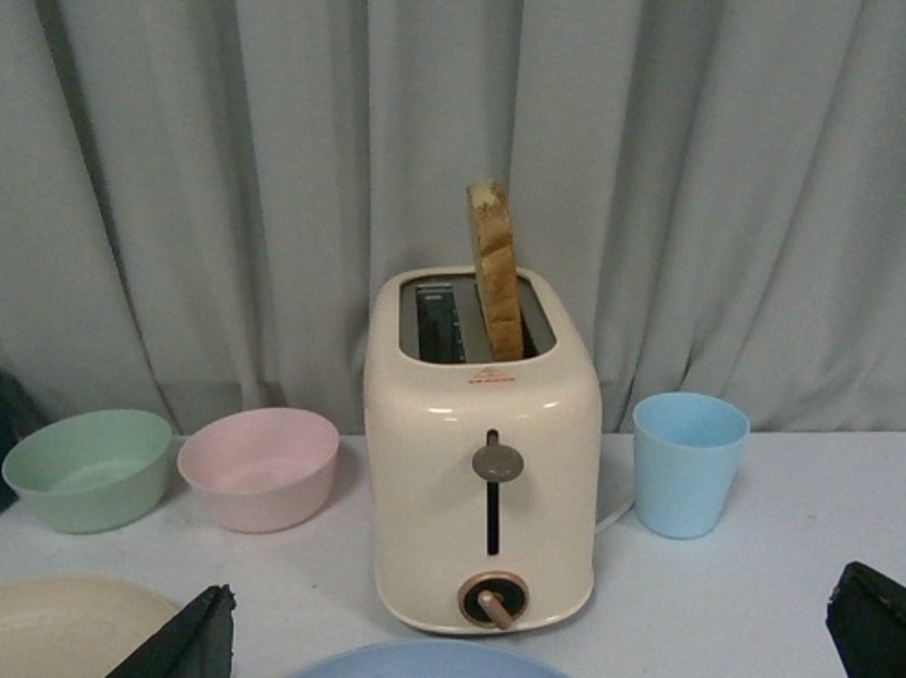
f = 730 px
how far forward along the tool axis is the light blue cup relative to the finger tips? 32.0 cm
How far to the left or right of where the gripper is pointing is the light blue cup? right by 14.8 cm
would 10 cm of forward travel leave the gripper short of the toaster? yes
